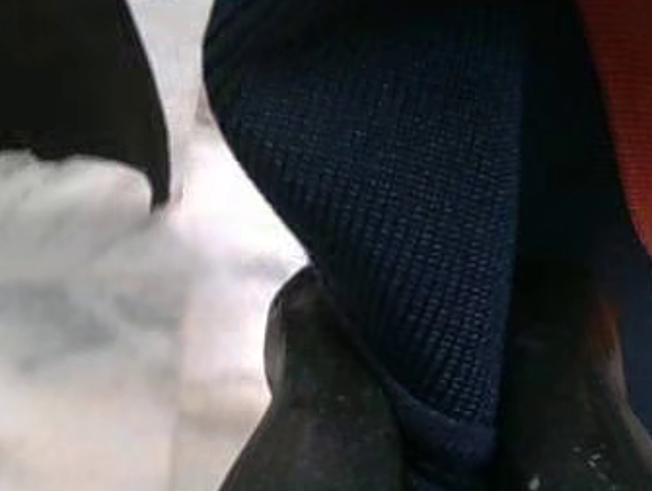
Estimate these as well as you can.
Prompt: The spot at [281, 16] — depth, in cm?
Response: Estimated at 6.4cm.

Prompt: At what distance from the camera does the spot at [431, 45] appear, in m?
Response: I'd say 0.067m.

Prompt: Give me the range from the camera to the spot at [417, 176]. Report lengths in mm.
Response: 67mm from the camera.

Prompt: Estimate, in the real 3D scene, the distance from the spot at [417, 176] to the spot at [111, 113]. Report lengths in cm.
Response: It comes to 69.3cm.

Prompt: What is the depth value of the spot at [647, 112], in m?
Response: Around 0.081m.

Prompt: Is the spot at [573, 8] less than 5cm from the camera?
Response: No

